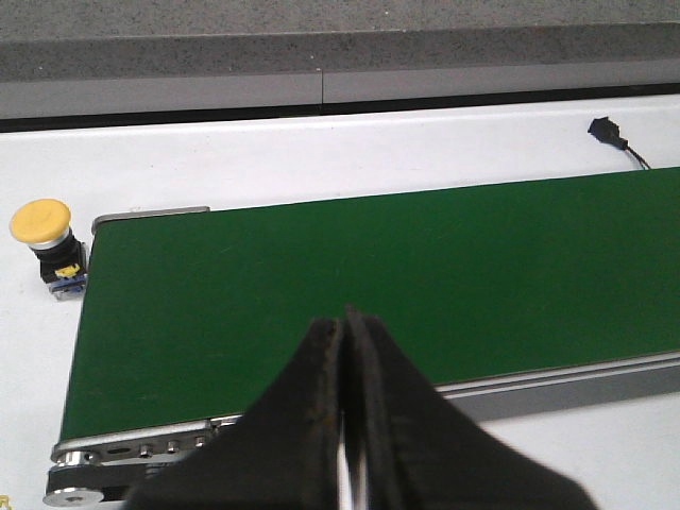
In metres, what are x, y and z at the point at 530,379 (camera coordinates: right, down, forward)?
(0.111, 0.087, 0.306)

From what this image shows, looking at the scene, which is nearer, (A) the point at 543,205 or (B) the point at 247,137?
(A) the point at 543,205

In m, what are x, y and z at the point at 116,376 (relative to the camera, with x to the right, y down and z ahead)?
(-0.125, 0.081, 0.292)

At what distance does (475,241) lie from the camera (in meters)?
0.36

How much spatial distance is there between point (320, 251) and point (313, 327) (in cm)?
24.4

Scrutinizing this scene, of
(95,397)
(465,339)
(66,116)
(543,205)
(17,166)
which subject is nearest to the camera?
(95,397)

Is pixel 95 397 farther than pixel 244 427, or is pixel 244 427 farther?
pixel 95 397

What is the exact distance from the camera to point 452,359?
1.007ft

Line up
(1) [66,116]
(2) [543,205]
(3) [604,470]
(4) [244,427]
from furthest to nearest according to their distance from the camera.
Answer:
(1) [66,116] → (2) [543,205] → (3) [604,470] → (4) [244,427]

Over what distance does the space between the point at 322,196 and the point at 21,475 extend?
303 mm

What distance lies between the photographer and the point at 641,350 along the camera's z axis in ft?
1.03

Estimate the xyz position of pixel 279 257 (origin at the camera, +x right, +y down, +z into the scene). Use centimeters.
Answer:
(-4.1, 1.8, 35.0)

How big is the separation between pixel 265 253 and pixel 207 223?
0.05m

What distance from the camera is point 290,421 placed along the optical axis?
0.07 meters

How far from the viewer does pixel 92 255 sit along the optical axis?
34.6 centimetres

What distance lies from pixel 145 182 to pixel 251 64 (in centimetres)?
15.0

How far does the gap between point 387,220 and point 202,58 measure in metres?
0.25

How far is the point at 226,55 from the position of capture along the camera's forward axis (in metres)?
0.49

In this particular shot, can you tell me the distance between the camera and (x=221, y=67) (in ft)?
1.64

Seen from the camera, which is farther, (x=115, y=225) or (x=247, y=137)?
(x=247, y=137)

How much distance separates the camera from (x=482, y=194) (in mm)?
394

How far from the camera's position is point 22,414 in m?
0.34

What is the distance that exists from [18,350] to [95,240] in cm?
10.2
